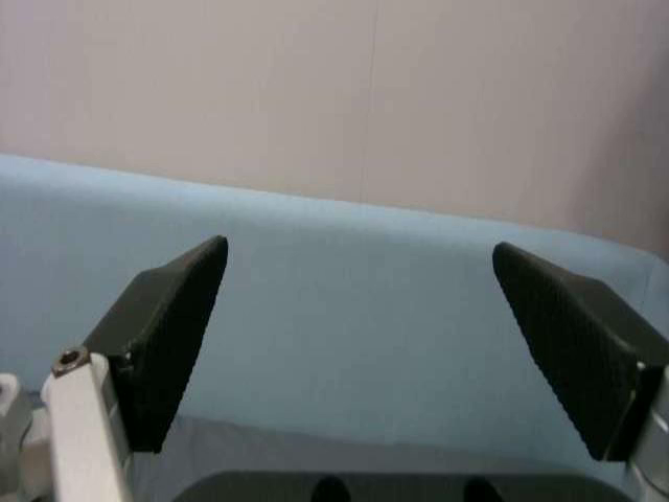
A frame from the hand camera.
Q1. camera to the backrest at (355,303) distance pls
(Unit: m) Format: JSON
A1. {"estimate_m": 0.698}

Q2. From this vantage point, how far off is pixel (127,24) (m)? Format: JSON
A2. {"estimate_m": 0.749}

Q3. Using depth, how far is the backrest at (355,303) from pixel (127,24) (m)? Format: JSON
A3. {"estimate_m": 0.695}

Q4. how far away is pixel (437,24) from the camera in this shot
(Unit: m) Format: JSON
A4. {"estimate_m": 0.733}

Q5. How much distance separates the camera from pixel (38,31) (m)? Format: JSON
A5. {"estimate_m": 0.754}

